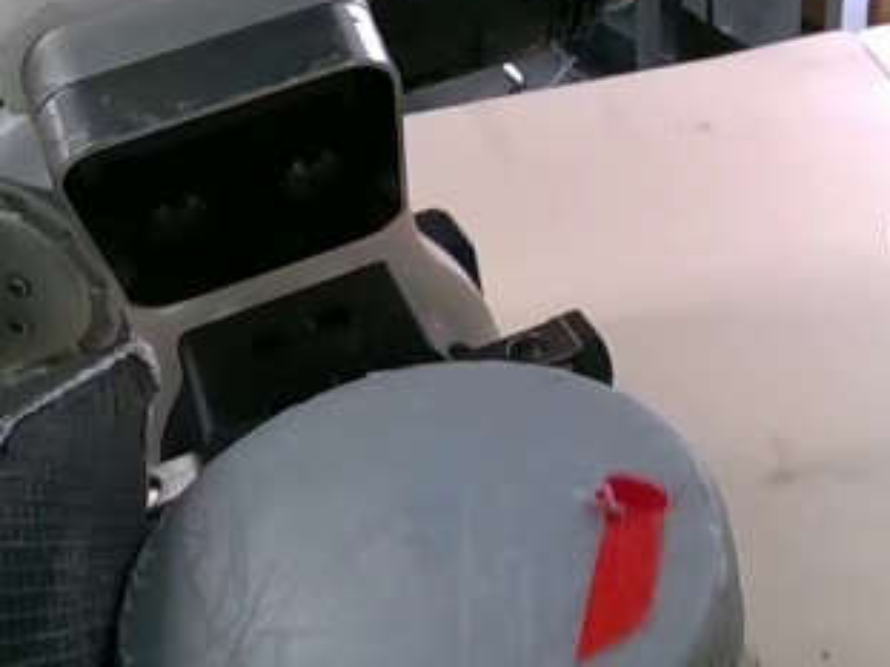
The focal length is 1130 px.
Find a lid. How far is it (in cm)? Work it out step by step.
Position in the image: (407, 619)
Edge pixels: (128, 655), (737, 570)
Apparent span = √((737 - 128)² + (655 - 570)²) = 615 px
Actual span ≈ 4.5 cm
Distance = focal length · actual span / apparent span = 1130 · 4.5 / 615 = 8.3 cm
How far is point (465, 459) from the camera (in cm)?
9.5
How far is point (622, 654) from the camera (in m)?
0.08
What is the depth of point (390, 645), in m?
0.08
